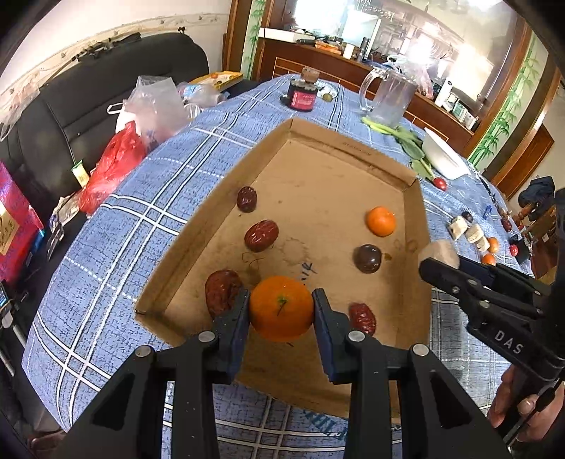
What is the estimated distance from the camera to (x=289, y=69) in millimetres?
895

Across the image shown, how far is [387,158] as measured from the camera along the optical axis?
0.265 m

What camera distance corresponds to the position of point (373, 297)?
0.183m

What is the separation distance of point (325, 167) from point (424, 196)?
180 millimetres

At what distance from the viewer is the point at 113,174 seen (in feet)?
1.416

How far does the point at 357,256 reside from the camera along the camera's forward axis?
192mm

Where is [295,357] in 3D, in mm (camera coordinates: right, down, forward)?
(11, 89, 144)

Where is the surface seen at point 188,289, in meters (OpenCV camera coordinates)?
(-0.074, 0.041, 0.158)

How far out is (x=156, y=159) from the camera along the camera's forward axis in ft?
0.727

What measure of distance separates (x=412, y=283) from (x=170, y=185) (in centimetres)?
27.1

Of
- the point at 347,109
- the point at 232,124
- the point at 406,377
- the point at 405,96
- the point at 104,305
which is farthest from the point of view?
the point at 347,109

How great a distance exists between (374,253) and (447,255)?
7.0 cm

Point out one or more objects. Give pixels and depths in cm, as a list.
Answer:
- cardboard tray (422, 226): 21.5 cm
- blue checked tablecloth (141, 198): 18.4 cm
- mandarin (281, 307): 9.8 cm
- red date (221, 291): 13.8 cm

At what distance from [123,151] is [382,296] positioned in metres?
0.665

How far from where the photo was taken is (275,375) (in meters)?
0.134

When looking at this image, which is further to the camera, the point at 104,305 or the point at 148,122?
the point at 148,122

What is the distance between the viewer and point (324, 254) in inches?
7.83

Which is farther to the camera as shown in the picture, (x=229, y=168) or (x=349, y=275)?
(x=229, y=168)
